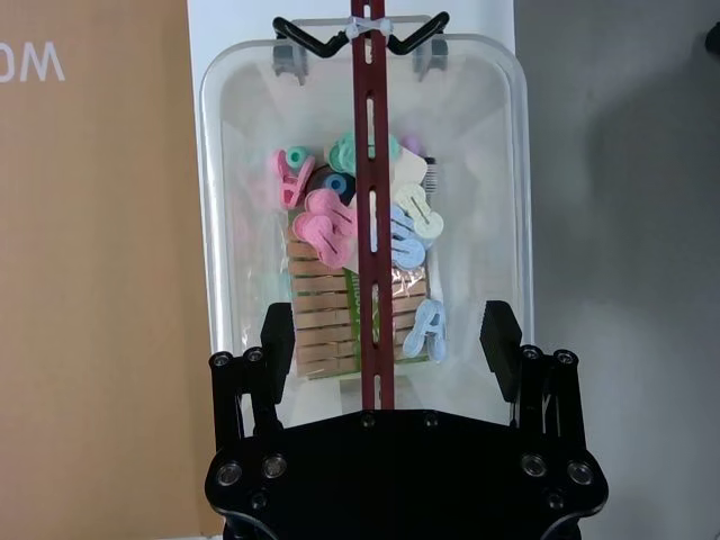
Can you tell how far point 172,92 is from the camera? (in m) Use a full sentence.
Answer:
The distance from the camera to point 172,92 is 0.430 m.
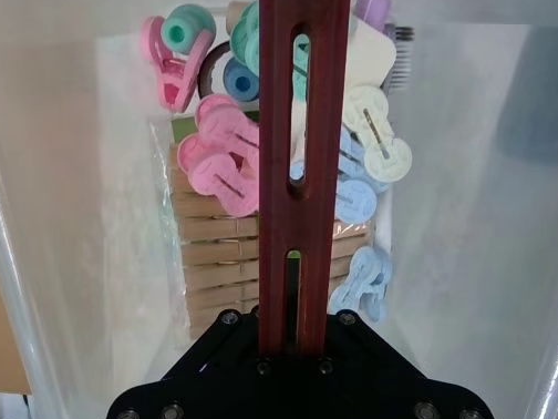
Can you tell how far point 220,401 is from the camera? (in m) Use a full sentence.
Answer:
The distance from the camera to point 220,401 is 0.112 m.
